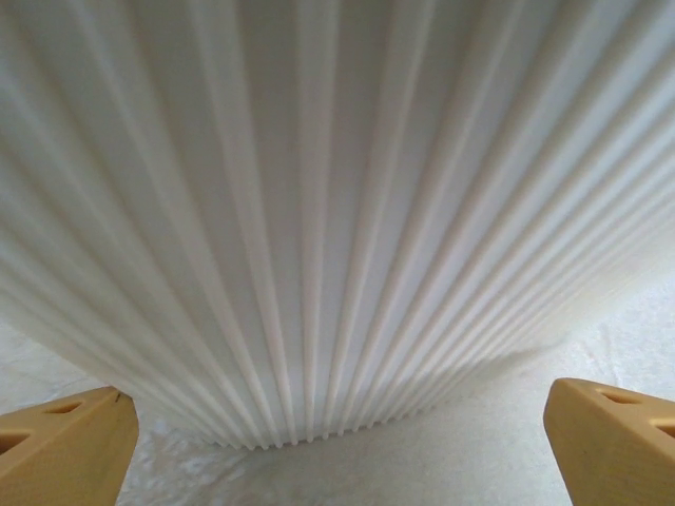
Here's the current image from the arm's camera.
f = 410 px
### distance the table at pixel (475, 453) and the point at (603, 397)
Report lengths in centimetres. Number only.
7.5

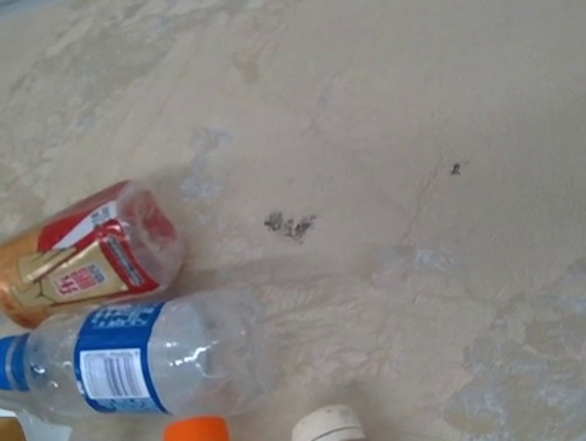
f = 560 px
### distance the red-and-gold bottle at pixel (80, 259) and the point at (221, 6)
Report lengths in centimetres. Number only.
24.3

